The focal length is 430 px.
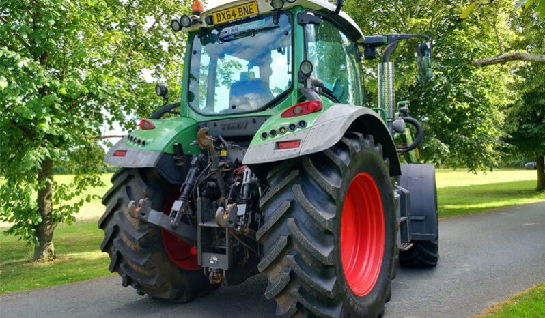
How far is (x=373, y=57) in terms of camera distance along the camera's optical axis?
5.31 m

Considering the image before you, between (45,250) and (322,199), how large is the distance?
6734mm

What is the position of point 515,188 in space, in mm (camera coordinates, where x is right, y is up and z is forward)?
(12452, -1519, 21891)

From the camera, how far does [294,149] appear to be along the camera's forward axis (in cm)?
297

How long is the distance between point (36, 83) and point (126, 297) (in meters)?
3.25

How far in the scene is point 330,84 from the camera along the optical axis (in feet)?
13.9

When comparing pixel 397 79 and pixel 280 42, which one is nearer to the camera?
pixel 280 42

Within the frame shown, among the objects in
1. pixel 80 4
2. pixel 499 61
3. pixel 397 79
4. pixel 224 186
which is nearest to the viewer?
pixel 224 186

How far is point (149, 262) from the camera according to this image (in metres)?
3.85

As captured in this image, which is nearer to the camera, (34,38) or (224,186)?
(224,186)

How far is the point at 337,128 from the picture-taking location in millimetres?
2994

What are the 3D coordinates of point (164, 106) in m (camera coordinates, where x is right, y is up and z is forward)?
(-1.17, 0.57, 4.64)

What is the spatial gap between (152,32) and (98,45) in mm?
2402

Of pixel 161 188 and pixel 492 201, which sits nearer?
pixel 161 188

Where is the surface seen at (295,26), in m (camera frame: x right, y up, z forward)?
(0.20, 1.17, 3.80)

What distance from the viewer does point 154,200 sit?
3949mm

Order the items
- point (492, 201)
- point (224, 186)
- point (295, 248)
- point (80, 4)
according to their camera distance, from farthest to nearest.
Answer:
1. point (492, 201)
2. point (80, 4)
3. point (224, 186)
4. point (295, 248)

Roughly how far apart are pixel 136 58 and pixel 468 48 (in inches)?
325

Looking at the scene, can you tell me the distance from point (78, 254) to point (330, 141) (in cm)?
733

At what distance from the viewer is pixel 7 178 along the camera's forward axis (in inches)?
262

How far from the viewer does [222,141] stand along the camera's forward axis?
3.91m

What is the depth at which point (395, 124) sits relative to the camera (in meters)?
5.11

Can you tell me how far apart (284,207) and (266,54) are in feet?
5.38
